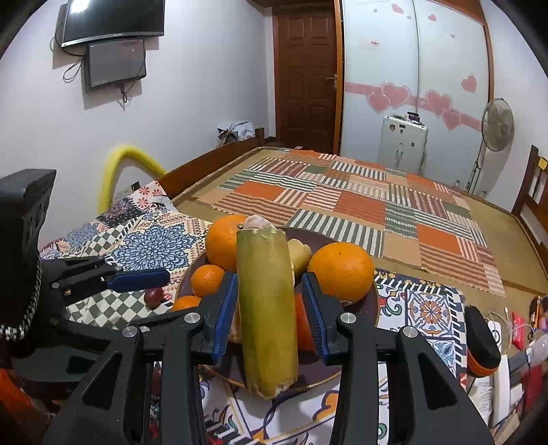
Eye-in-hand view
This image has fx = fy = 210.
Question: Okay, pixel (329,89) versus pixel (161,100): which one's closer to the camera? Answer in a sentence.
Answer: From the camera's viewpoint, the closer of pixel (329,89) and pixel (161,100) is pixel (161,100).

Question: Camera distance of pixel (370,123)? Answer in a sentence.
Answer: Pixel (370,123) sits 1.61 meters from the camera.

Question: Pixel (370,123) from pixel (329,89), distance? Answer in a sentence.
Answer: Pixel (370,123) and pixel (329,89) are 0.81 meters apart.

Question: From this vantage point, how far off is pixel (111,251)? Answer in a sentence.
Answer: Measured from the camera, pixel (111,251) is 0.26 meters away.

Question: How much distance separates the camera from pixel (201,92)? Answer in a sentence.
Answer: The scene depth at pixel (201,92) is 1.45 meters.

